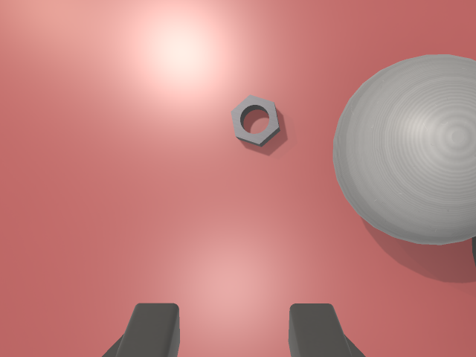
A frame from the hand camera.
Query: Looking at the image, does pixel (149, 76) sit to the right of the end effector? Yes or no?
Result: no
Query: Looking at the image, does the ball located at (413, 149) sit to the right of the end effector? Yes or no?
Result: yes
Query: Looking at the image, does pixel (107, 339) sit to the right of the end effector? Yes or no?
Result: no
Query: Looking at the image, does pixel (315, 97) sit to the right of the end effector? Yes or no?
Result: yes
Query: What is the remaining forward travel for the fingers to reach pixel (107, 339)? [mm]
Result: approx. 96 mm
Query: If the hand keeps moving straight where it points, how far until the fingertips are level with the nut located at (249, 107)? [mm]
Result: approx. 112 mm
